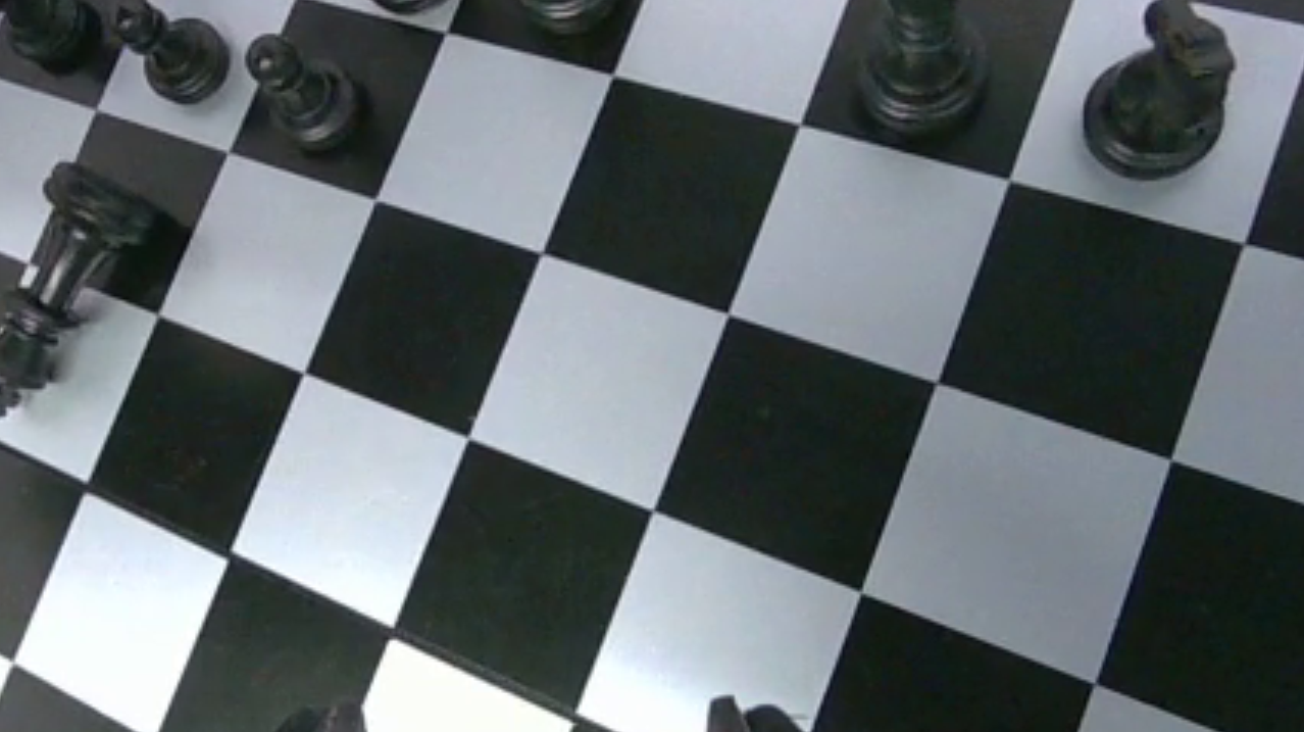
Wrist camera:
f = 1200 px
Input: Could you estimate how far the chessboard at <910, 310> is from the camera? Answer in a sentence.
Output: It's roughly 17.3 cm from the lens.
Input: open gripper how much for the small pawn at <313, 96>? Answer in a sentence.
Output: I'd say 1.3 cm.
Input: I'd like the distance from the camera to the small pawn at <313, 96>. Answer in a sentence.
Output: The depth is 20.0 cm.
